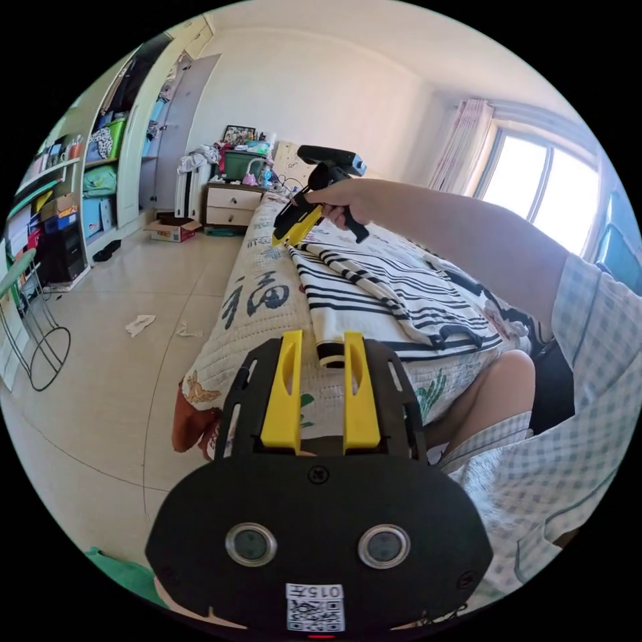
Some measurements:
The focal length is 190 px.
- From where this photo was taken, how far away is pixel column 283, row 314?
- 7.7 inches.
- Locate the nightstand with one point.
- column 227, row 204
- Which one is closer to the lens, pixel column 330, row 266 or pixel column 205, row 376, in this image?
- Pixel column 205, row 376.
